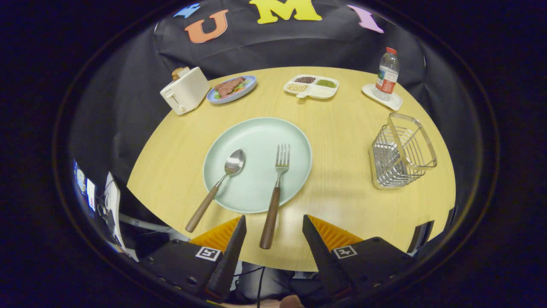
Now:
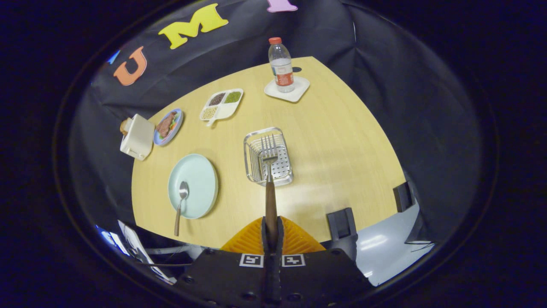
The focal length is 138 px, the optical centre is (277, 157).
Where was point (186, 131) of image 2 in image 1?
[258, 98]
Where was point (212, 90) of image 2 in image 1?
[295, 72]
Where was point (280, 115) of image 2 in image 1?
[381, 116]
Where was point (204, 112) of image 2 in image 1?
[289, 85]
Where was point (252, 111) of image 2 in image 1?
[352, 103]
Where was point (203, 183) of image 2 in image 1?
[271, 161]
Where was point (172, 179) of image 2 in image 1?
[220, 141]
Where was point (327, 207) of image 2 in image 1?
[416, 218]
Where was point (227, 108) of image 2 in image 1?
[322, 90]
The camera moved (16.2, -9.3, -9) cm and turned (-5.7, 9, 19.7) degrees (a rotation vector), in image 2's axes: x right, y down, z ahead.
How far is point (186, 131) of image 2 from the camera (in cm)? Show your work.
In image 1: (258, 98)
Lens distortion: too large to triangulate
Depth ~ 44.7 cm
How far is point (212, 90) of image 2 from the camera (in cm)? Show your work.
In image 1: (295, 72)
Lens distortion: too large to triangulate
Depth ~ 53.1 cm
